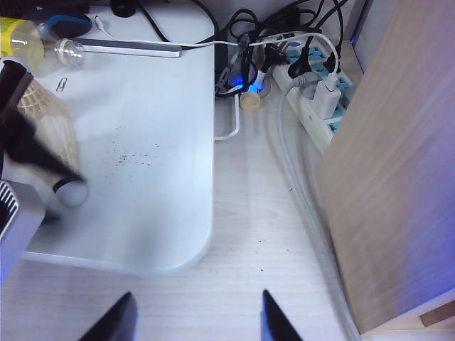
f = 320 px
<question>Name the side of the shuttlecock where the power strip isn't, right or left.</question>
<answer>left</answer>
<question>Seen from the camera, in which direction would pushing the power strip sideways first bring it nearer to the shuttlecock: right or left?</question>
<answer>left</answer>
